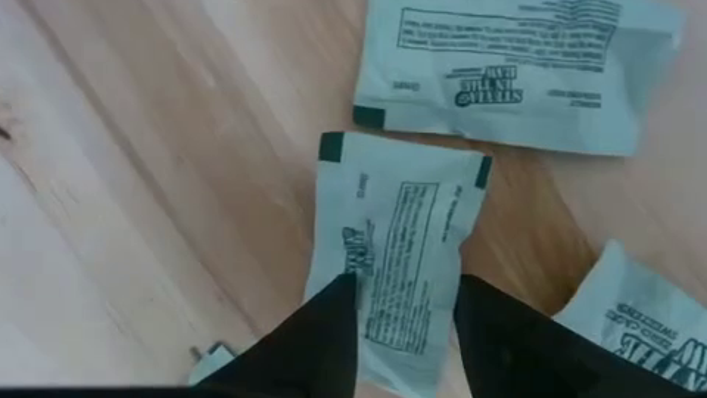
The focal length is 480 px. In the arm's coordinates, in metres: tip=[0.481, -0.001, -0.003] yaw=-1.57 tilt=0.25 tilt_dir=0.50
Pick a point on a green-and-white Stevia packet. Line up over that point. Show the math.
Green-and-white Stevia packet: at (399, 189)
Where the gripper would land: (412, 296)
Gap right in the image ≈ -0.003 m
Gap up in the image ≈ 0.026 m
Image right, in the arm's axes = (cos(yaw), sin(yaw)) = (cos(-1.57), sin(-1.57)) = (0.001, -1.000)
Image up, in the arm's axes = (-sin(yaw), cos(yaw)) = (1.000, 0.001)
Move = gap right × image right + gap up × image up = -0.003 × (0.001, -1.000) + 0.026 × (1.000, 0.001) = (0.026, 0.003) m
New position = tip + move = (0.481, -0.001) + (0.026, 0.003) = (0.507, 0.002) m
Distance to move = √(0.026² + 0.003²) = 0.026 m
Already lined up (within 0.02 m)? 0.026 ≥ 0.02, so no
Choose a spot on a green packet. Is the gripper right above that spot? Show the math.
Green packet: at (517, 56)
Where the gripper would land: (412, 296)
Gap right in the image ≈ 0.020 m
Gap up in the image ≈ 0.051 m
Image right, in the arm's axes = (cos(yaw), sin(yaw)) = (cos(-1.57), sin(-1.57)) = (0.001, -1.000)
Image up, in the arm's axes = (-sin(yaw), cos(yaw)) = (1.000, 0.001)
Move = gap right × image right + gap up × image up = 0.020 × (0.001, -1.000) + 0.051 × (1.000, 0.001) = (0.051, -0.020) m
New position = tip + move = (0.481, -0.001) + (0.051, -0.020) = (0.532, -0.021) m
Distance to move = √(0.051² + (-0.020)²) = 0.055 m
Lined up (within 0.02 m)? 0.055 ≥ 0.02, so no
